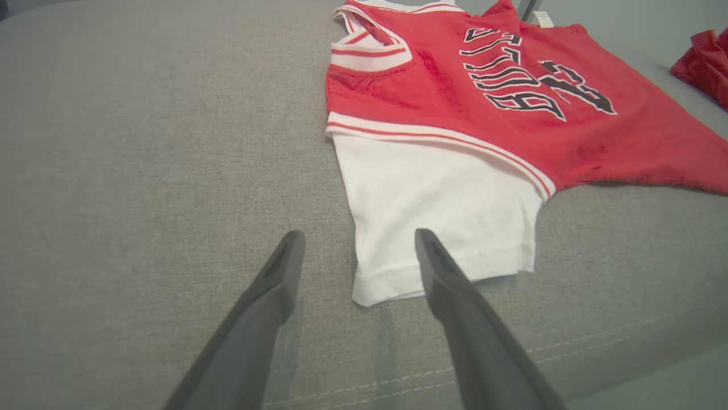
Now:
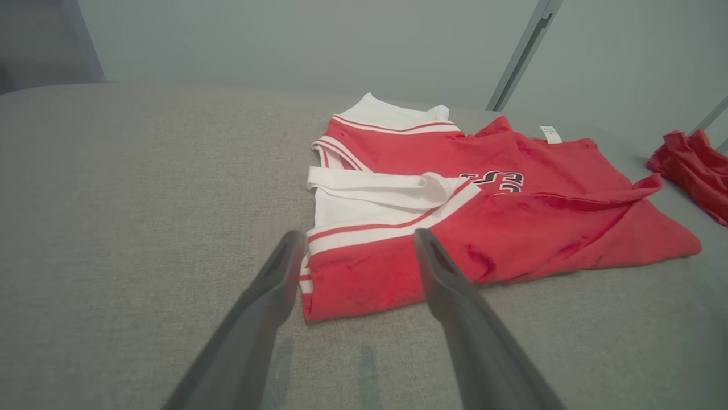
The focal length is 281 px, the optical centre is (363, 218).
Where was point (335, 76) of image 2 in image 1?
out of view
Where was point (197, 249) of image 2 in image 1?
[220, 98]
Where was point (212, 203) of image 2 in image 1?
[232, 68]
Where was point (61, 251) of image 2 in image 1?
[100, 99]
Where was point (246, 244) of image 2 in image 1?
[264, 96]
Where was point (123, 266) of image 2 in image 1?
[156, 108]
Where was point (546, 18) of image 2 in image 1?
out of view
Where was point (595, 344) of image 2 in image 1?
[598, 193]
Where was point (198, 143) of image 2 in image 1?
[214, 28]
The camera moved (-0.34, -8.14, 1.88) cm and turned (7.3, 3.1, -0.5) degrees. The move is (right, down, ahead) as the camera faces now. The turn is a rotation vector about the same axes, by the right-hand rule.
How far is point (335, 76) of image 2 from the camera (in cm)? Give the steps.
Same point in image 1: out of view, so can't triangulate
Depth by eye ≈ 66.4 cm
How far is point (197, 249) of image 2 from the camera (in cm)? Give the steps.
Same point in image 1: (220, 98)
Lens distortion: small
Corrected for the turn = (220, 98) rotated by (-7.3, -3.1, 0.5) degrees = (208, 134)
Shift in y = 134 - 249 = -115 px
Pixels from centre = 134 - 218 = -84 px
Depth = (focal length · move down - pixels from centre · move ahead) / shift = (281 · (-8.14) - (-84) · 1.88) / (-115) = (-2287.34 - (-157.92)) / (-115) = -2129.42 / (-115) = 18.5 cm
